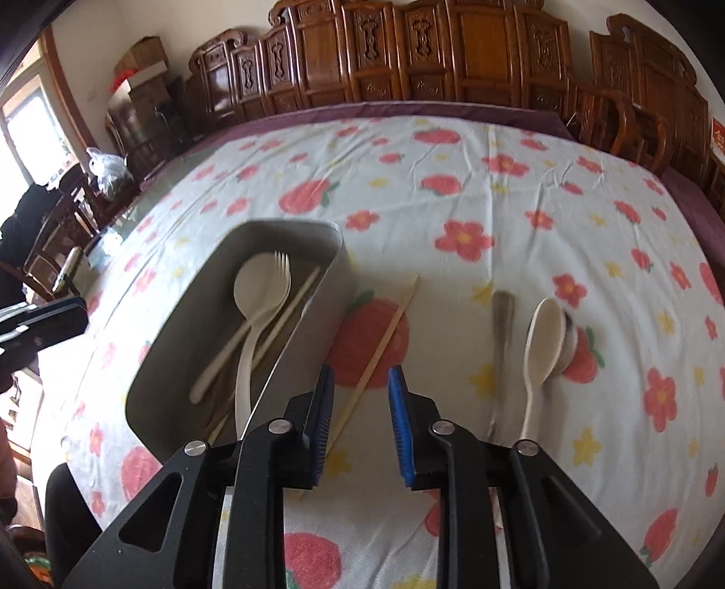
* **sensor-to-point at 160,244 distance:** 37.2 cm.
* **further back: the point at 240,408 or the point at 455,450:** The point at 240,408.
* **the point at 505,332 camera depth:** 18.5 cm.
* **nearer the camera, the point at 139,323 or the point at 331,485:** The point at 331,485.
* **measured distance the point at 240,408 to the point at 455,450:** 15.1 cm.
